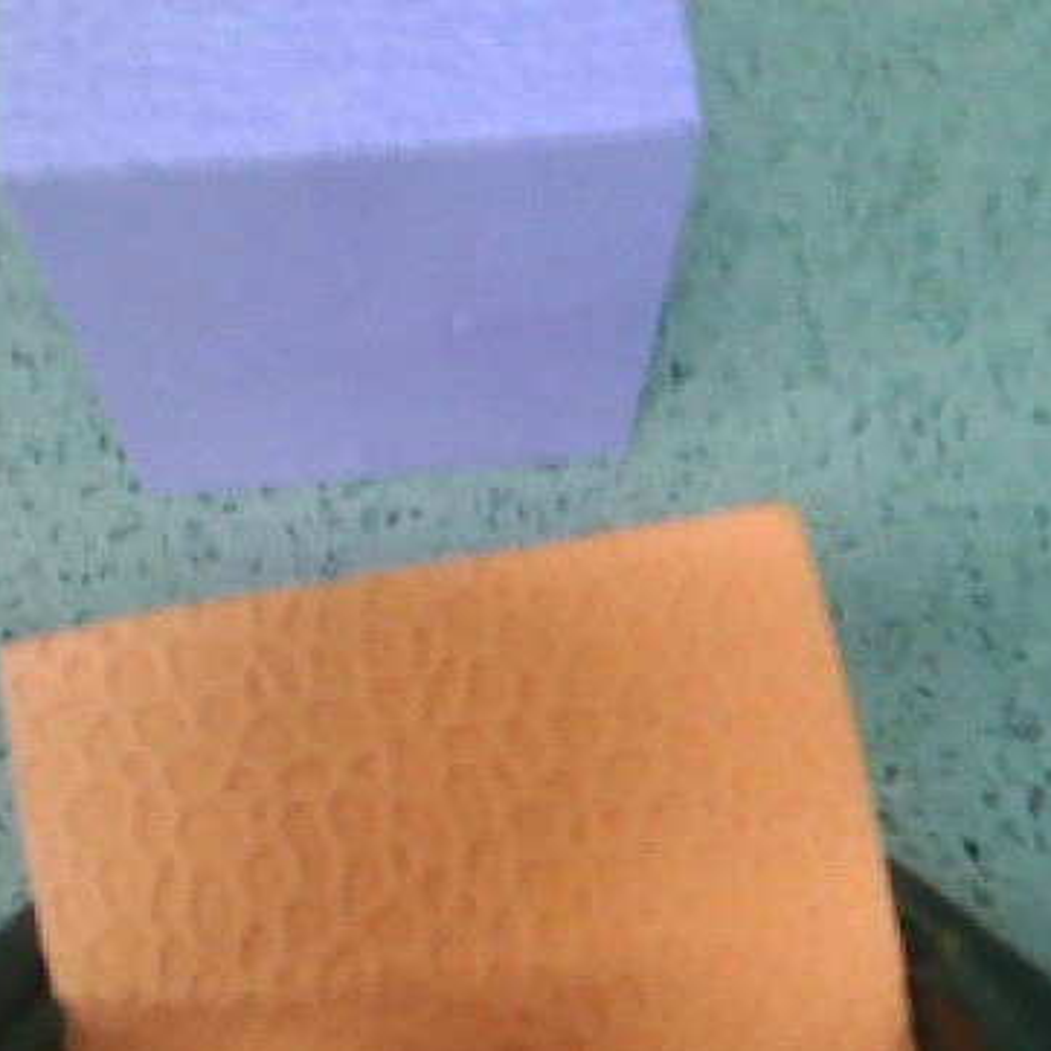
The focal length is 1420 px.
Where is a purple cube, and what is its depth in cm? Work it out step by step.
Position in the image: (349, 239)
Edges: (30, 243), (675, 243)
Span in the image = 675 - 30 = 645 px
Real span ≈ 5.7 cm
Distance = focal length * real span / span in the image = 1420 * 5.7 / 645 = 12.5 cm
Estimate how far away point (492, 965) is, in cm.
9.2
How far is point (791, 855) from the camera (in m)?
0.10
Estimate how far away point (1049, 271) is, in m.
0.18
